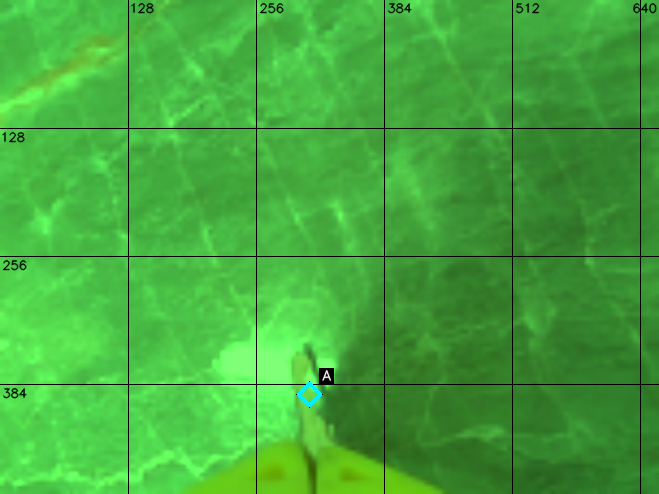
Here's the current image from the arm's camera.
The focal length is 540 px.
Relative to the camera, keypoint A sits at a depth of 0.10 meters.
